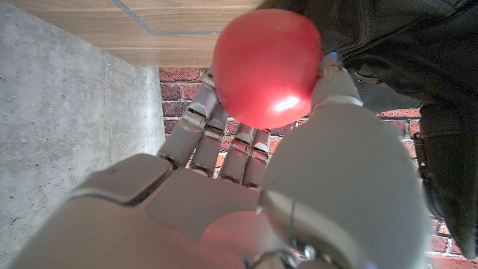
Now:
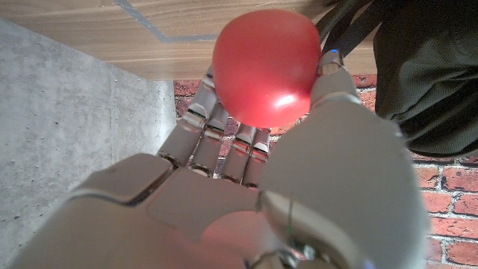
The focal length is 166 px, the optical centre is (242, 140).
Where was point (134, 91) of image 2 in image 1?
[124, 75]
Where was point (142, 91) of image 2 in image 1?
[131, 76]
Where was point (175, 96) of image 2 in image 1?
[161, 82]
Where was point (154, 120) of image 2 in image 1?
[142, 102]
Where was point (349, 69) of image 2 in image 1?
hidden
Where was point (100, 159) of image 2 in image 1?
[97, 130]
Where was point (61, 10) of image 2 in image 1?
[75, 8]
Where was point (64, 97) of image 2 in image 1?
[69, 75]
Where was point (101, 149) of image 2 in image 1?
[98, 122]
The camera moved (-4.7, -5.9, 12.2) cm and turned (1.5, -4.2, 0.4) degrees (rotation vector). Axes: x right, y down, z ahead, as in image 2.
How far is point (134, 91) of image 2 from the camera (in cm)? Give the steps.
In image 1: (124, 75)
Lens distortion: small, but non-square pixels can throw off triangulation
Depth by eye ≈ 53.4 cm
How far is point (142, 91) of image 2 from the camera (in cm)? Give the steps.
In image 1: (131, 76)
Lens distortion: small, but non-square pixels can throw off triangulation
Depth by eye ≈ 56.4 cm
